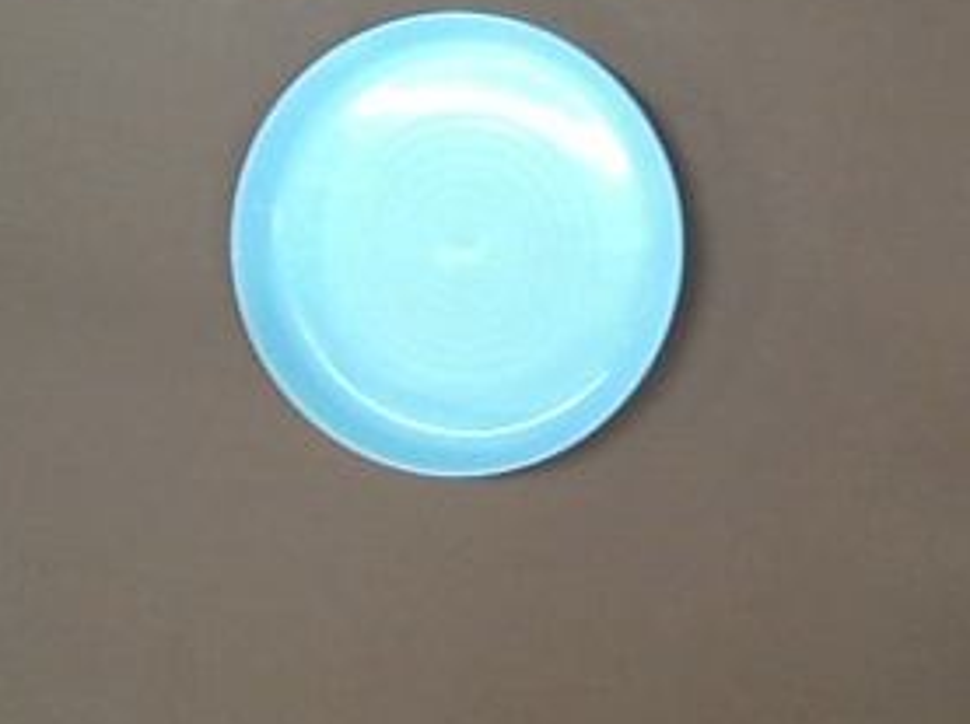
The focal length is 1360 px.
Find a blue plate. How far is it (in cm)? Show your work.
Pixel: (456, 243)
Opposite edges: (456, 12), (456, 473)
Apparent span = 473 − 12 = 461 px
Actual span ≈ 18.5 cm
Distance = focal length × actual span ÷ apparent span = 1360 × 18.5 ÷ 461 = 54.6 cm
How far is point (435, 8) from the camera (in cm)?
55.3
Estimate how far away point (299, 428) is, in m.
0.574
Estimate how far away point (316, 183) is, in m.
0.556
